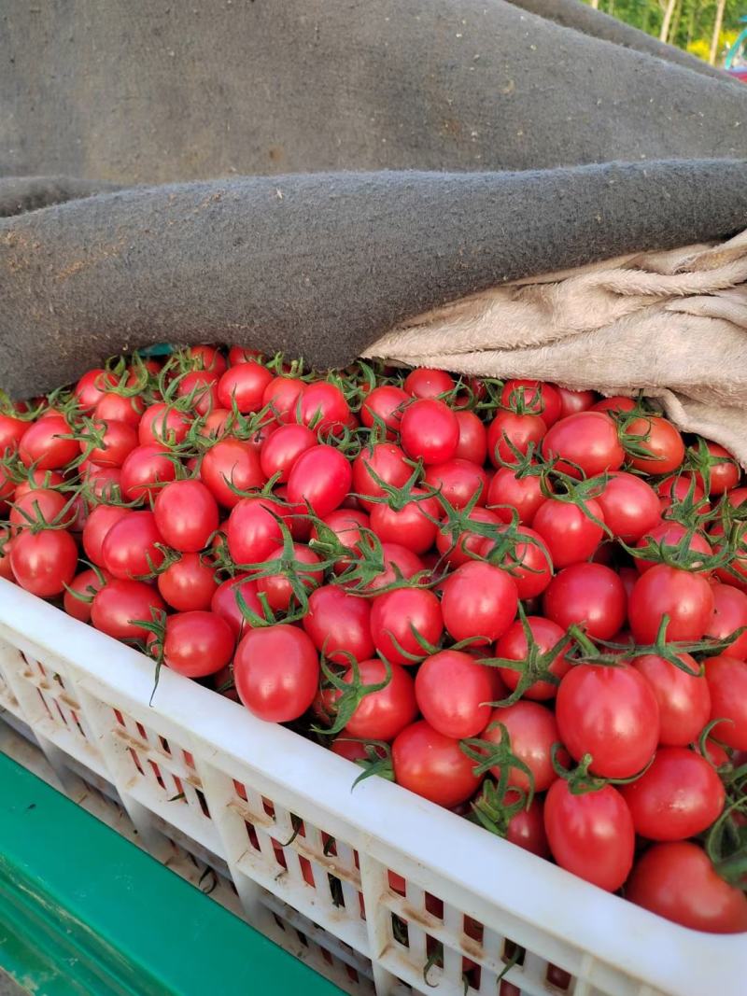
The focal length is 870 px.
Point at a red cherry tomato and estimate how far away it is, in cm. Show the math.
Pixel: (609, 718)
Endpoints: (580, 665), (637, 773)
Size in pixels = √((637 - 580)² + (773 - 665)²) = 122 px
Real size ≈ 3.4 cm
Depth = focal length · real size / size in pixels = 870 · 3.4 / 122 = 24.2 cm
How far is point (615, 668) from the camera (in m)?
0.246
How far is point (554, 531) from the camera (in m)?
0.301
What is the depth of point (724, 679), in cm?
27.0
